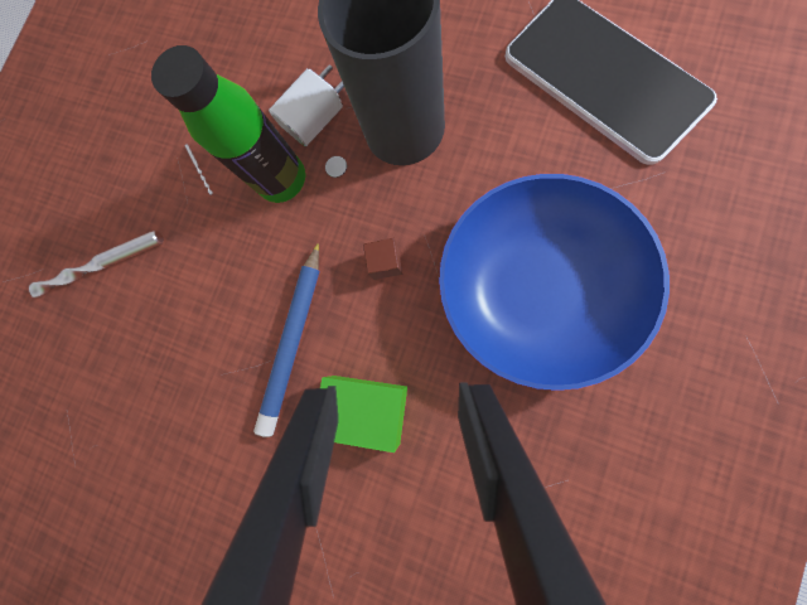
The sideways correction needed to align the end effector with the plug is 0.067 metres to the left.
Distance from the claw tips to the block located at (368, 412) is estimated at 0.155 metres.
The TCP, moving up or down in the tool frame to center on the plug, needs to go 0.105 metres up.
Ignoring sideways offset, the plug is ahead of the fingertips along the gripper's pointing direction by 0.242 metres.
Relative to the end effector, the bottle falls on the left.
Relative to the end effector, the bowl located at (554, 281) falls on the right.
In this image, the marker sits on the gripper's left.
